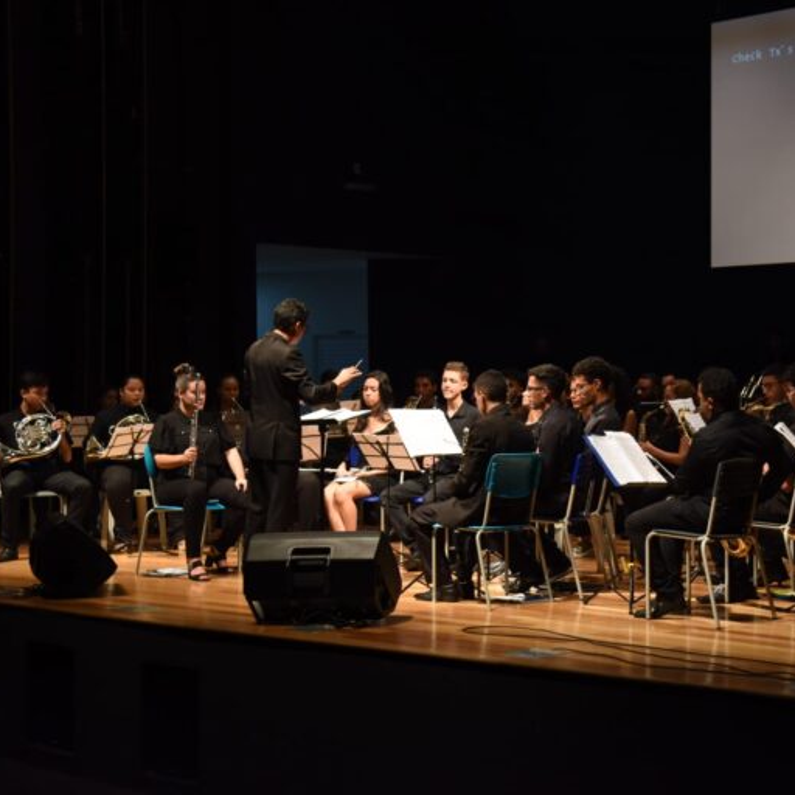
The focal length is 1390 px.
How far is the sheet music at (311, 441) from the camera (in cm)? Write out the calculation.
Edge pixels: (311, 424), (312, 463)
Actual span: about 23.1 cm
Apparent span = sqrt((312 - 311)^2 + (463 - 424)^2) = 39 px
Depth = focal length * actual span / apparent span = 1390 * 23.1 / 39 = 823.3 cm
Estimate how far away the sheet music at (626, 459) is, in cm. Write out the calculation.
Edge pixels: (586, 436), (667, 483)
Actual span: about 45.2 cm
Apparent span = sqrt((667 - 586)^2 + (483 - 436)^2) = 94 px
Depth = focal length * actual span / apparent span = 1390 * 45.2 / 94 = 668.4 cm
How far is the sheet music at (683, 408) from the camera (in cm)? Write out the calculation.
Edge pixels: (667, 401), (699, 414)
Actual span: about 20.1 cm
Apparent span = sqrt((699 - 667)^2 + (414 - 401)^2) = 35 px
Depth = focal length * actual span / apparent span = 1390 * 20.1 / 35 = 798.3 cm
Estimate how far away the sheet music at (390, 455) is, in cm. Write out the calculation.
Edge pixels: (353, 434), (419, 471)
Actual span: about 42.1 cm
Apparent span = sqrt((419 - 353)^2 + (471 - 434)^2) = 76 px
Depth = focal length * actual span / apparent span = 1390 * 42.1 / 76 = 770.0 cm
